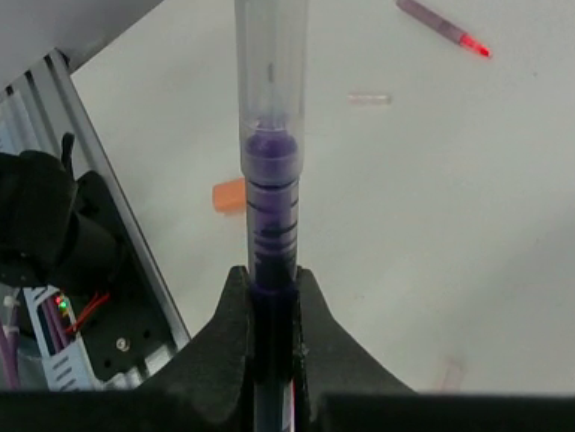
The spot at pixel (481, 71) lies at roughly 44.8 centimetres from the camera.
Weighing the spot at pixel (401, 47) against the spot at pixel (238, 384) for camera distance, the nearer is the spot at pixel (238, 384).
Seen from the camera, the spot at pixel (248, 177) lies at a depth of 10.3 centimetres.
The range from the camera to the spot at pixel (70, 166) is 54.8 centimetres.
